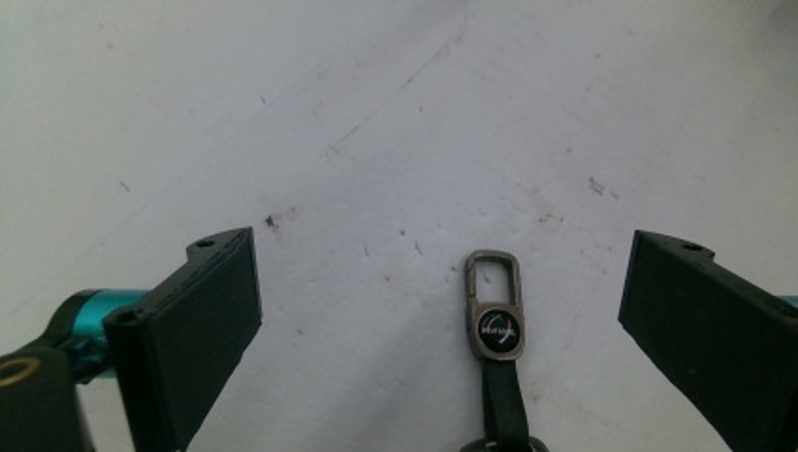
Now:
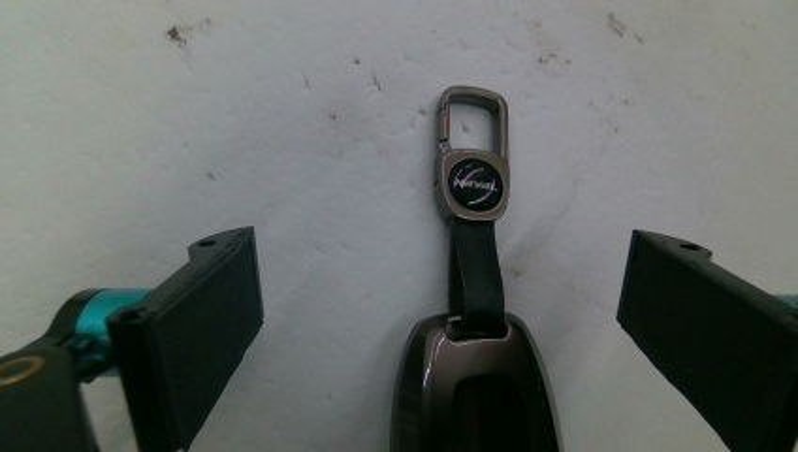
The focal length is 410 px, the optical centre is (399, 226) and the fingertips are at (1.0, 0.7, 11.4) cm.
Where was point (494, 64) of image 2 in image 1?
[505, 226]
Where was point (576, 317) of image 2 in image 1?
[587, 434]
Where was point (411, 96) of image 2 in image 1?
[444, 258]
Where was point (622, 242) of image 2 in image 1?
[617, 365]
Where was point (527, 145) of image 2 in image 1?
[536, 291]
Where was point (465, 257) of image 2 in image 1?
[494, 389]
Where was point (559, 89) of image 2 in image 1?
[557, 242]
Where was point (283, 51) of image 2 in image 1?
[348, 229]
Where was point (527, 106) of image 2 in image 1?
[533, 258]
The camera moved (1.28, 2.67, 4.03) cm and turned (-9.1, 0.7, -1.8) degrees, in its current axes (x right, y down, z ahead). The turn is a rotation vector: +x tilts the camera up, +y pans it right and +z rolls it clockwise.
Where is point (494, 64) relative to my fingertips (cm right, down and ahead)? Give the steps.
In image 1: (505, 226)
Lens distortion: small
With the camera's turn undone = (505, 226) rotated by (9.1, -0.7, 1.8) degrees = (502, 164)
Shift in y = 164 - 64 = 100 px
Pixels from centre = 164 - 226 = -62 px
Depth = (focal length * move down - pixels from centre * move ahead) / shift = (410 * 2.67 - (-62) * 4.03) / 100 = (1094.7 - (-249.86)) / 100 = 1344.56 / 100 = 13.4 cm
Right of the camera = (x - centre x) * depth / focal length = (494 - 399) * 13.4 / 410 = 3.1 cm
Down from the camera = (y - centre y) * depth / focal length = (64 - 226) * 13.4 / 410 = -5.3 cm
Offset = (right, down, depth) - fingertips = (3.1, -5.3, 13.4) - (1.0, 0.7, 11.4) = (2.1, -6.0, 2.0) cm
Between the fingers? no
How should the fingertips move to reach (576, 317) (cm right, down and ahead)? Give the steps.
In image 1: (587, 434)
Lens distortion: small
With the camera's turn undone = (587, 434) rotated by (9.1, -0.7, 1.8) degrees = (564, 362)
Shift in y = 362 - 317 = 45 px
Pixels from centre = 362 - 226 = 136 px
Depth = (focal length * move down - pixels from centre * move ahead) / shift = (410 * 2.67 - 136 * 4.03) / 45 = (1094.7 - 548.08) / 45 = 546.62 / 45 = 12.1 cm
Right of the camera = (x - centre x) * depth / focal length = (576 - 399) * 12.1 / 410 = 5.2 cm
Down from the camera = (y - centre y) * depth / focal length = (317 - 226) * 12.1 / 410 = 2.7 cm
Offset = (right, down, depth) - fingertips = (5.2, 2.7, 12.1) - (1.0, 0.7, 11.4) = (4.2, 2.0, 0.7) cm
Between the fingers? no
